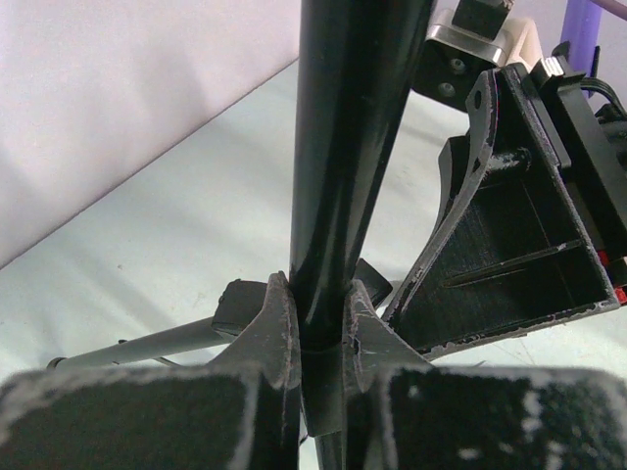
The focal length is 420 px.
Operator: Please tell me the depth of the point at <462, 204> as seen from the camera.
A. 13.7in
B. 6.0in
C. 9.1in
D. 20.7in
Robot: B
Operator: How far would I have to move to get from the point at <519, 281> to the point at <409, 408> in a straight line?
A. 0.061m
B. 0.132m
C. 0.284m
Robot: B
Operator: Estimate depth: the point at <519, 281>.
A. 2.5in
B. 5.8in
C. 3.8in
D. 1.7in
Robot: B
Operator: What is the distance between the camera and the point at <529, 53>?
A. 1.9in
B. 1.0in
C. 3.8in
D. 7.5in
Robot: D
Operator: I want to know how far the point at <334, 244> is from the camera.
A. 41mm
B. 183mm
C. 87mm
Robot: C
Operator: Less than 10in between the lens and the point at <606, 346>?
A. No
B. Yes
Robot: A
